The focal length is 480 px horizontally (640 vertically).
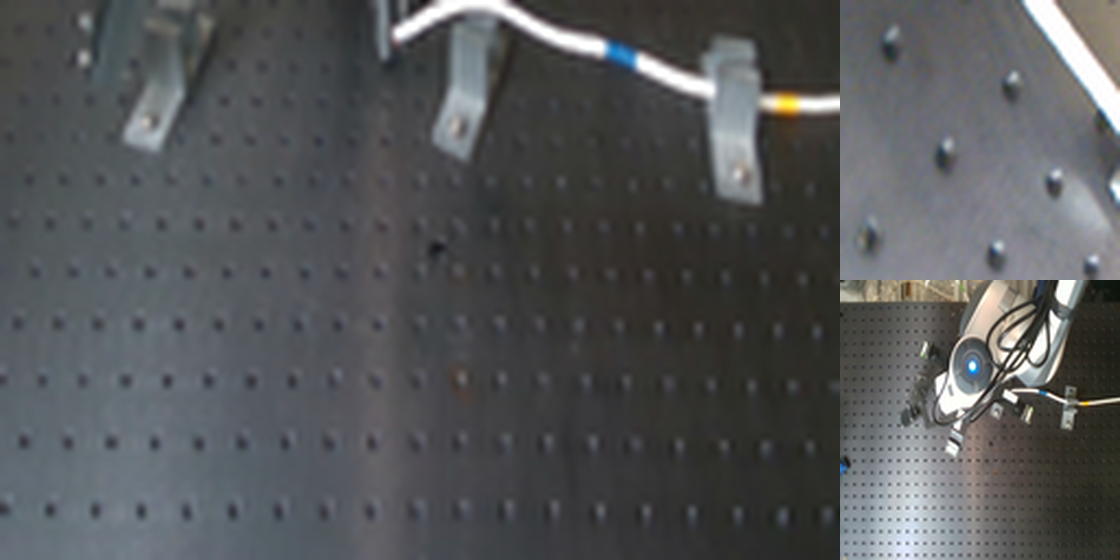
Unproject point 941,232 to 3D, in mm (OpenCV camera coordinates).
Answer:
(-10, 17, 118)

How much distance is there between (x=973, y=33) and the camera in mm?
126

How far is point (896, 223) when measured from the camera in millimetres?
112

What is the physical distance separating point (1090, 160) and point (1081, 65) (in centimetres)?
2.6

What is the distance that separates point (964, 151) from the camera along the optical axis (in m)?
0.123

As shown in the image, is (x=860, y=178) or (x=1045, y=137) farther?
(x=1045, y=137)

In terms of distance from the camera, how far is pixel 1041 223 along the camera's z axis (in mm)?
134

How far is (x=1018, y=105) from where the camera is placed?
13.2 centimetres

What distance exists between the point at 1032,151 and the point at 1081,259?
0.100 feet

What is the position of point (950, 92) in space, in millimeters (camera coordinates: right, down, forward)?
(-7, -9, 122)

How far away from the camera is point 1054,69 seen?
0.139m

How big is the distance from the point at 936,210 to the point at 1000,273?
0.023m

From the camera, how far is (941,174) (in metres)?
0.119

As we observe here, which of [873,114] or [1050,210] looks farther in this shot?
[1050,210]

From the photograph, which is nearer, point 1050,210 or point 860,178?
point 860,178

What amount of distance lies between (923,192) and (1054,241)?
0.138 ft

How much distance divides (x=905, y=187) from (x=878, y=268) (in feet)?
0.052

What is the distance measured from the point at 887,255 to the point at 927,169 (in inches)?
0.73

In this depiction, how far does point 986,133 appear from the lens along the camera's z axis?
12.6 cm

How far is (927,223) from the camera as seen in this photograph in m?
0.117

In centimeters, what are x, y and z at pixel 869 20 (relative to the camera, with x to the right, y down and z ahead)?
(-2.6, -2.1, 11.2)
